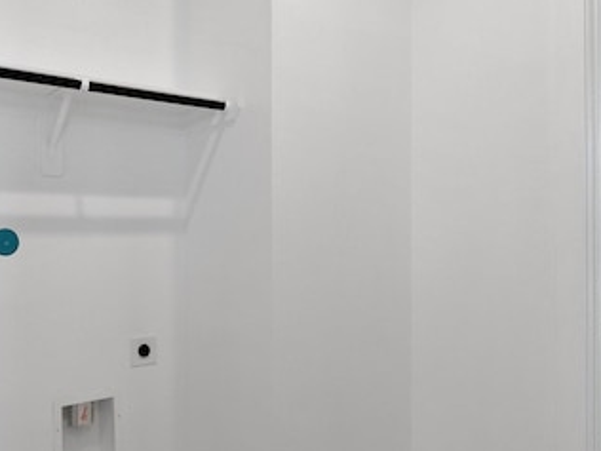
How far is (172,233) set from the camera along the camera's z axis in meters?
2.13

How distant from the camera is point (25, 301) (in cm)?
169

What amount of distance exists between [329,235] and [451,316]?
0.58 m

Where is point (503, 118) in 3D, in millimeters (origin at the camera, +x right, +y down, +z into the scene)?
(657, -358, 2071)

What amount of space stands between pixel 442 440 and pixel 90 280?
4.76 ft

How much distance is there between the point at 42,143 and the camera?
1741 mm

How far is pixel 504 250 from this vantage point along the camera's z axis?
2052 millimetres

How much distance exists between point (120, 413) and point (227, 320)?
54cm

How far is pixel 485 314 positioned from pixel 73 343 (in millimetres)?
1463

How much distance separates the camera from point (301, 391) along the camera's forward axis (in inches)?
73.6

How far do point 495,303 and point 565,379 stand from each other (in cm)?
31

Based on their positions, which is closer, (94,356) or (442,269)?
(94,356)

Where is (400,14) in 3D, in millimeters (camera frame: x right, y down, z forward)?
(360, -819, 2293)

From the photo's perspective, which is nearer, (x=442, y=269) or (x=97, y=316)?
(x=97, y=316)

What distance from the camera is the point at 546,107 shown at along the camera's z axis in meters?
1.97

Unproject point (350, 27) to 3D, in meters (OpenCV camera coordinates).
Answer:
(0.16, -0.71, 2.08)

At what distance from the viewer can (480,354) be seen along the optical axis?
210 cm

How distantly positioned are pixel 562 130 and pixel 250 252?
1.04 metres

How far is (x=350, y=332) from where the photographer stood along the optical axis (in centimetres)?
204

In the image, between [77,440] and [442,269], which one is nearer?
[77,440]

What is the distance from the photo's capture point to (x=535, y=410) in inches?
77.3
